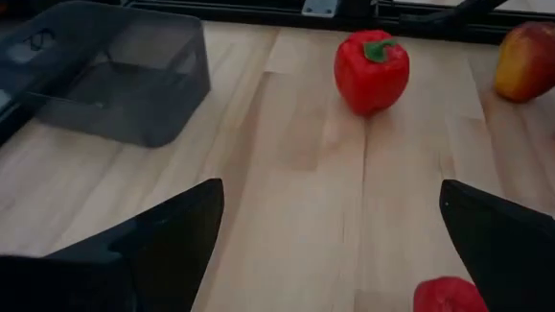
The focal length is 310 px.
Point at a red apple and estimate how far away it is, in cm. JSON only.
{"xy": [540, 46], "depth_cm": 32.9}
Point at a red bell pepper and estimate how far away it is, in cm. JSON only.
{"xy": [371, 61], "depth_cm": 31.1}
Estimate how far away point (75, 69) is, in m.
0.398
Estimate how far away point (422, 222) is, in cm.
27.5
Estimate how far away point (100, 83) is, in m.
0.400
